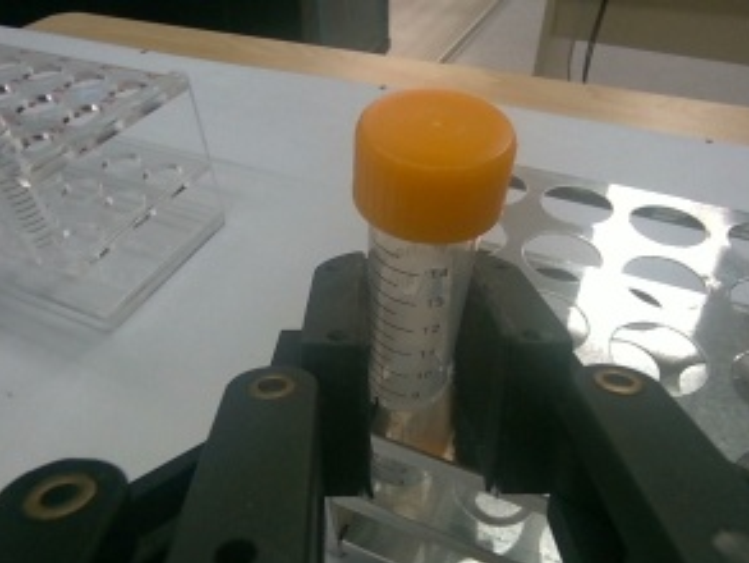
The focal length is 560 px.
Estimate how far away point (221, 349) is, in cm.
21.2
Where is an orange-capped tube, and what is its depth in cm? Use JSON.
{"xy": [435, 136], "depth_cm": 6.8}
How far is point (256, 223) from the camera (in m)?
0.268
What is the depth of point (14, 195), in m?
0.202
